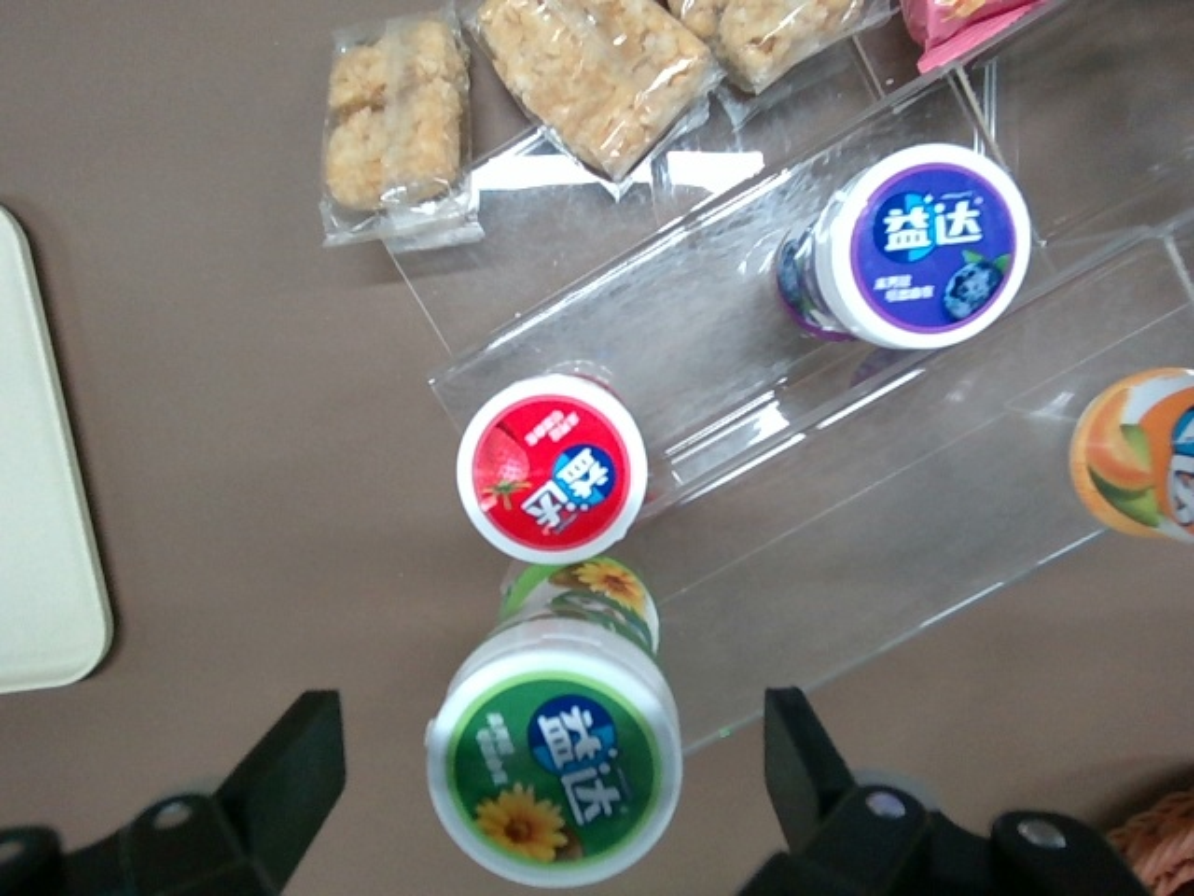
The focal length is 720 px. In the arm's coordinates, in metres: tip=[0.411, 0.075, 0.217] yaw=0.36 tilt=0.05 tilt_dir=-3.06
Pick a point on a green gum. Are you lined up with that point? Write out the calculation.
Green gum: at (556, 755)
Where the gripper would land: (560, 696)
Error right in the image ≈ 0.000 m
Error up in the image ≈ -0.009 m
Image right, in the arm's axes = (cos(yaw), sin(yaw)) = (cos(0.36), sin(0.36)) = (0.936, 0.352)
Image up, in the arm's axes = (-sin(yaw), cos(yaw)) = (-0.352, 0.936)
Move = error right × image right + error up × image up = 0.000 × (0.936, 0.352) + (-0.009) × (-0.352, 0.936) = (0.003, -0.008) m
Goal = tip + move = (0.411, 0.075) + (0.003, -0.008) = (0.414, 0.067) m
Distance to move = √(0.003² + (-0.008)²) = 0.009 m
Lined up (within 0.02 m)? 0.009 < 0.02, so yes
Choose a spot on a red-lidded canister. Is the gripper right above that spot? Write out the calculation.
Red-lidded canister: at (553, 467)
Where the gripper would land: (560, 696)
Error right in the image ≈ -0.007 m
Error up in the image ≈ 0.042 m
Image right, in the arm's axes = (cos(yaw), sin(yaw)) = (cos(0.36), sin(0.36)) = (0.936, 0.352)
Image up, in the arm's axes = (-sin(yaw), cos(yaw)) = (-0.352, 0.936)
Move = error right × image right + error up × image up = -0.007 × (0.936, 0.352) + 0.042 × (-0.352, 0.936) = (-0.021, 0.037) m
Goal = tip + move = (0.411, 0.075) + (-0.021, 0.037) = (0.390, 0.112) m
Distance to move = √((-0.021)² + 0.037²) = 0.043 m
Lined up (within 0.02 m)? 0.043 ≥ 0.02, so no
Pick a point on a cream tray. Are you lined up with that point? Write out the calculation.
Cream tray: at (36, 486)
Where the gripper would land: (560, 696)
Error right in the image ≈ -0.308 m
Error up in the image ≈ 0.013 m
Image right, in the arm's axes = (cos(yaw), sin(yaw)) = (cos(0.36), sin(0.36)) = (0.936, 0.352)
Image up, in the arm's axes = (-sin(yaw), cos(yaw)) = (-0.352, 0.936)
Move = error right × image right + error up × image up = -0.308 × (0.936, 0.352) + 0.013 × (-0.352, 0.936) = (-0.293, -0.096) m
Goal = tip + move = (0.411, 0.075) + (-0.293, -0.096) = (0.118, -0.021) m
Distance to move = √((-0.293)² + (-0.096)²) = 0.308 m
Lined up (within 0.02 m)? 0.308 ≥ 0.02, so no
